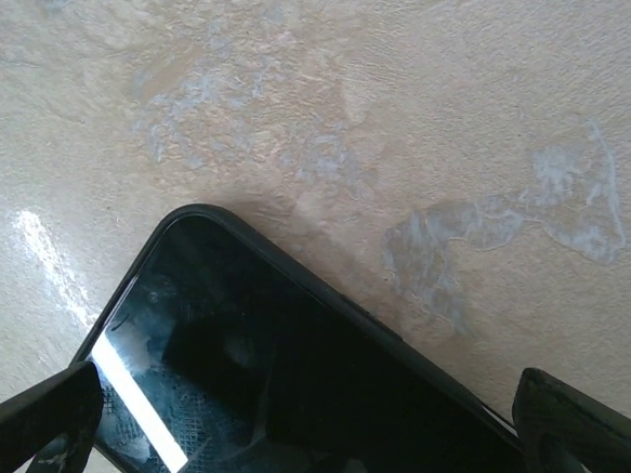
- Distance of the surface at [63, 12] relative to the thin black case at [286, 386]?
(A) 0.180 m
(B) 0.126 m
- B
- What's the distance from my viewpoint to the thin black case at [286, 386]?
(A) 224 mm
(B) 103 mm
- B
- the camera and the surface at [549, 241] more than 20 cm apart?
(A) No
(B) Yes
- A
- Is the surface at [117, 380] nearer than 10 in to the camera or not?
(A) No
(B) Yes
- B
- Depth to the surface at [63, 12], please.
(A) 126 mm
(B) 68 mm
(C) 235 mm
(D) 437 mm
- A
